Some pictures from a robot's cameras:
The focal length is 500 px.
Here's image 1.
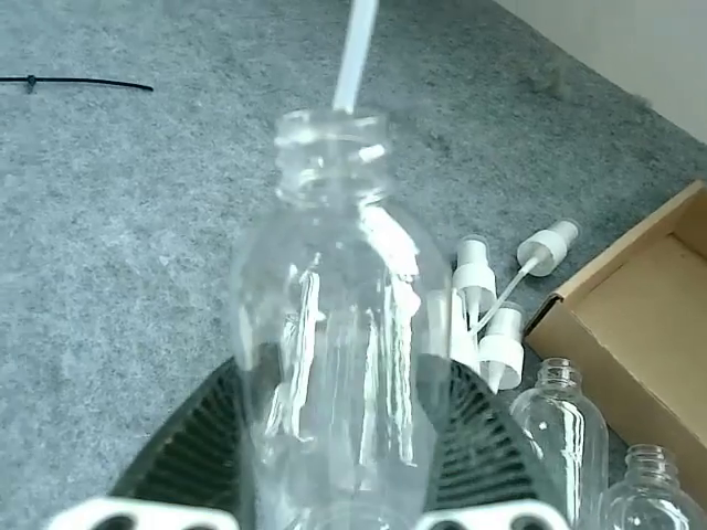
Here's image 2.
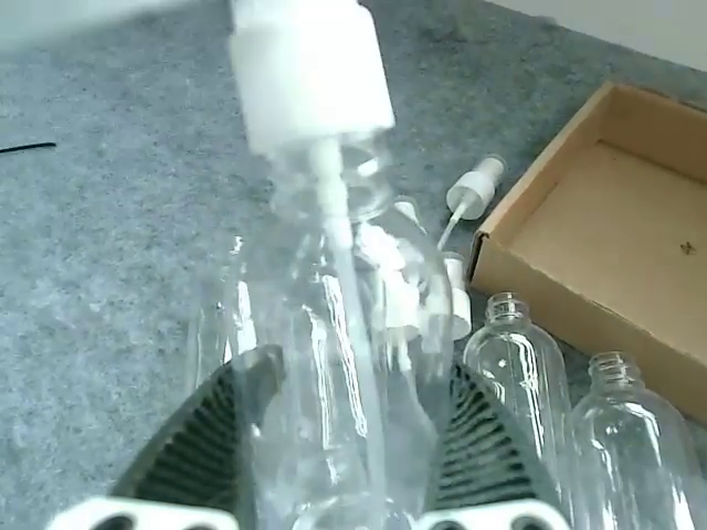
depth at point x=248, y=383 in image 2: 10 centimetres
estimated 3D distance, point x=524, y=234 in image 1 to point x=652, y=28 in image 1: 23 centimetres
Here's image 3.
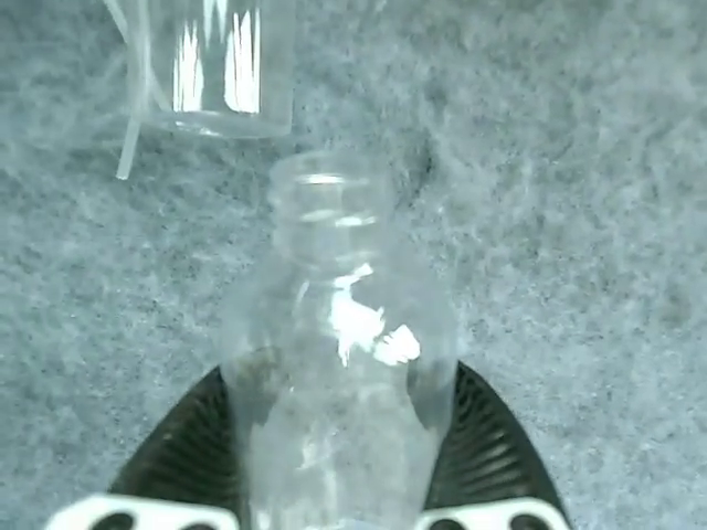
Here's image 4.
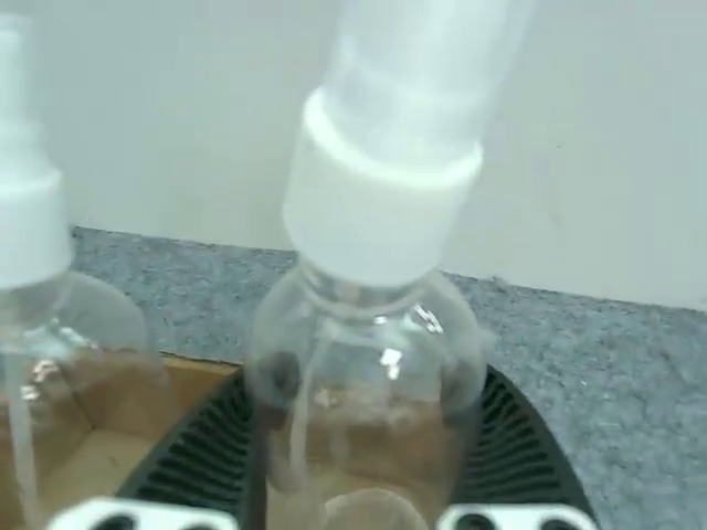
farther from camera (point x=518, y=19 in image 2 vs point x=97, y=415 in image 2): Point x=518, y=19 in image 2
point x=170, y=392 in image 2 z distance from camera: 23 centimetres
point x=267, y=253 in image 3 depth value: 16 centimetres
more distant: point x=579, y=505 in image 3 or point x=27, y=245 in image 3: Point x=579, y=505 in image 3
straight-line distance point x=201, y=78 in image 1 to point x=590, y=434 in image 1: 33 centimetres
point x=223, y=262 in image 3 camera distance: 16 centimetres
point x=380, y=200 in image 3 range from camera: 16 centimetres
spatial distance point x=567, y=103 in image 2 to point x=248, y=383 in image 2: 33 centimetres
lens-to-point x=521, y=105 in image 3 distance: 16 centimetres
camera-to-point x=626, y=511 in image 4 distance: 17 centimetres
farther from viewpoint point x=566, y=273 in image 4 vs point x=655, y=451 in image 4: Point x=566, y=273 in image 4
